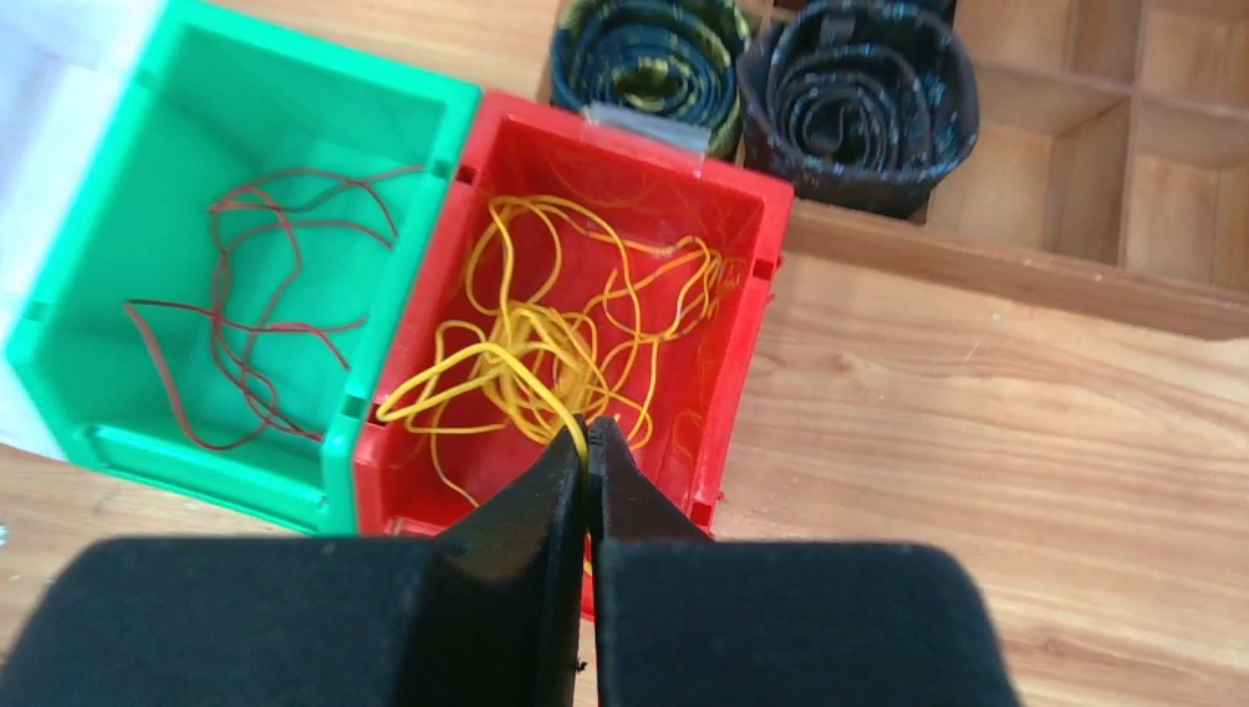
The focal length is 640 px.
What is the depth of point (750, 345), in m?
0.223
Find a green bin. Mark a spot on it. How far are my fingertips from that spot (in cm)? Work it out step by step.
Where the fingertips would meet: at (593, 433), depth ≈ 14.9 cm
Green bin: at (254, 99), depth ≈ 26.4 cm
Ahead = object depth − fingertip depth = 26.4 − 14.9 = 11.5 cm
Right of the fingertips ≈ -14.7 cm
Down from the fingertips ≈ -12.5 cm
Total distance = √(ahead² + right² + down²) = √(11.5² + (-14.7)² + (-12.5)²) = 22.5 cm
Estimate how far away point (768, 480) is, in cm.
29.2
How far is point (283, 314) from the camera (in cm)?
28.9
